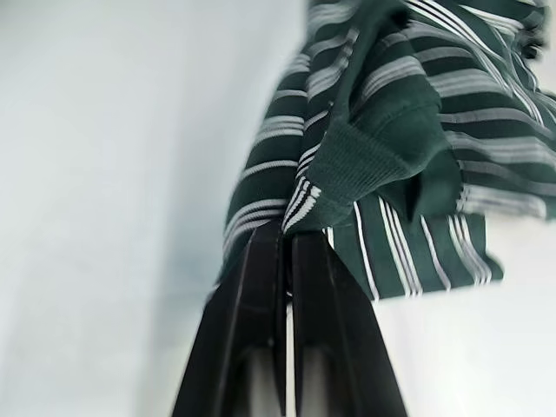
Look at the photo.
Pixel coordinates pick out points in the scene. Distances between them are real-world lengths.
**Question:** Distance of point <321, 273> relative to point <312, 217>? Roughly is fine.
**Answer:** 2cm.

**Question:** Compute the depth of point <256, 220> in camera coordinates.
(1) 7cm
(2) 10cm
**Answer:** (2) 10cm

**Question:** Check which of point <312, 217> and point <488, 29> is farther from the camera.
(1) point <488, 29>
(2) point <312, 217>
**Answer:** (1) point <488, 29>

**Question:** For this image, determine the depth of point <467, 29>.
(1) 34cm
(2) 19cm
**Answer:** (2) 19cm

**Question:** What's the distance to point <387, 274> from the camera position?
(1) 25cm
(2) 44cm
(3) 14cm
**Answer:** (3) 14cm

**Question:** Point <256, 220> and point <488, 29>: distance?
(1) 26cm
(2) 51cm
**Answer:** (1) 26cm

**Question:** Now find how far point <320, 262> is from point <467, 29>.
(1) 50cm
(2) 24cm
(3) 34cm
**Answer:** (2) 24cm

**Question:** Range to point <320, 262>?
(1) 12cm
(2) 7cm
**Answer:** (2) 7cm

